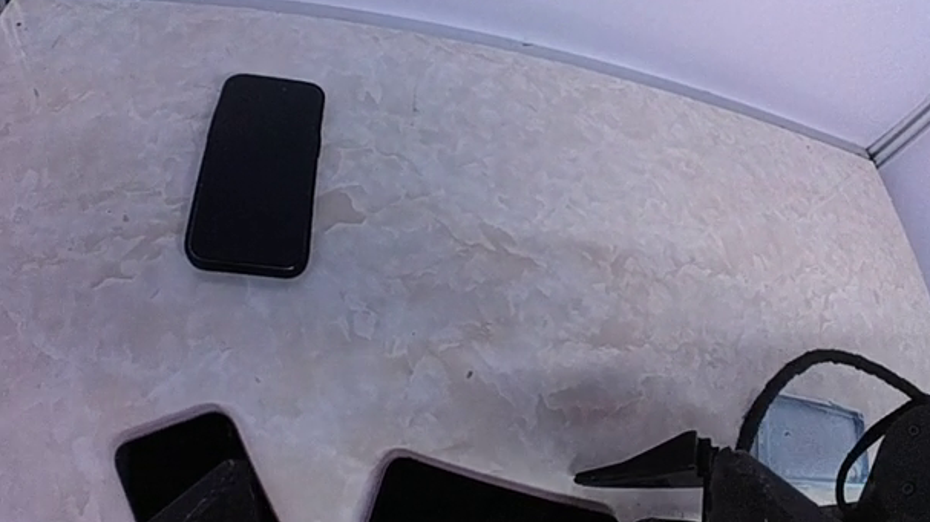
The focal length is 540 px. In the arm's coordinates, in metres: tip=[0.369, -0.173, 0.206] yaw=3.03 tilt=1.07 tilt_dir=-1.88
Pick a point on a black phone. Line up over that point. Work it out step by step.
Black phone: pixel (258, 173)
Going straight down, the gripper lands at: (354, 519)
Offset right in the image ≈ -0.081 m
Offset up in the image ≈ 0.196 m
Image right, in the arm's axes = (cos(yaw), sin(yaw)) = (cos(3.03), sin(3.03)) = (-0.994, 0.111)
Image up, in the arm's axes = (-sin(yaw), cos(yaw)) = (-0.111, -0.994)
Move = offset right * image right + offset up * image up = -0.081 * (-0.994, 0.111) + 0.196 * (-0.111, -0.994) = (0.059, -0.204) m
Goal = tip + move = (0.369, -0.173) + (0.059, -0.204) = (0.428, -0.377) m
Distance to move = sqrt(0.059^2 + (-0.204)^2) = 0.212 m
Lined up before the move (within 0.02 m)? 0.212 >= 0.02, so no
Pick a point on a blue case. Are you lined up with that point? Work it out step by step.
Blue case: pixel (805, 437)
Going straight down, the gripper lands at: (354, 519)
Offset right in the image ≈ 0.358 m
Offset up in the image ≈ 0.042 m
Image right, in the arm's axes = (cos(yaw), sin(yaw)) = (cos(3.03), sin(3.03)) = (-0.994, 0.111)
Image up, in the arm's axes = (-sin(yaw), cos(yaw)) = (-0.111, -0.994)
Move = offset right * image right + offset up * image up = 0.358 * (-0.994, 0.111) + 0.042 * (-0.111, -0.994) = (-0.361, -0.002) m
Goal = tip + move = (0.369, -0.173) + (-0.361, -0.002) = (0.008, -0.175) m
Distance to move = sqrt((-0.361)^2 + (-0.002)^2) = 0.361 m
Lined up (within 0.02 m)? 0.361 >= 0.02, so no
